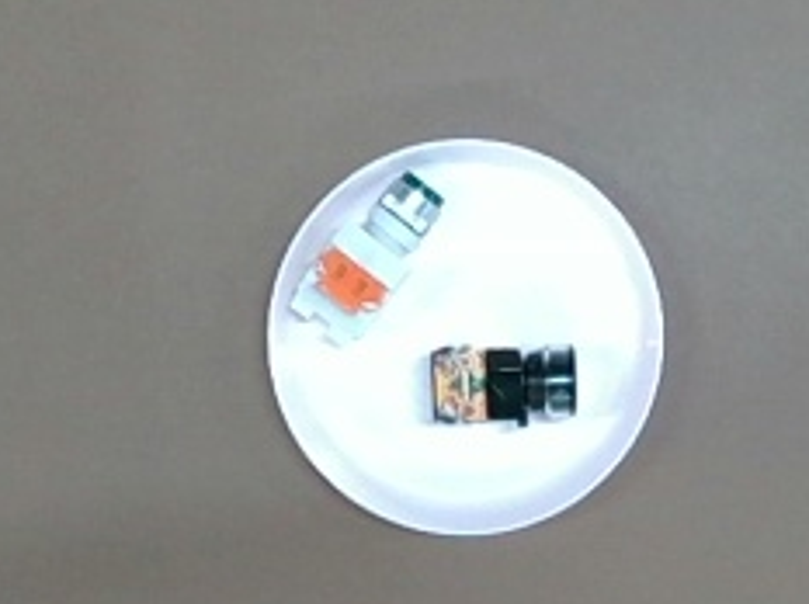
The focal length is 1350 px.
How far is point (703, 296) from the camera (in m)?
0.640
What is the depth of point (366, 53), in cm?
63.1
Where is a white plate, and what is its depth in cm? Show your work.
Position in the image: (529, 262)
Opposite edges: (269, 336), (661, 336)
Size in the image = 661 - 269 = 392 px
Physical size ≈ 18.3 cm
Depth = focal length × physical size / size in the image = 1350 × 18.3 / 392 = 63.0 cm
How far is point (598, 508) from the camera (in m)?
0.648
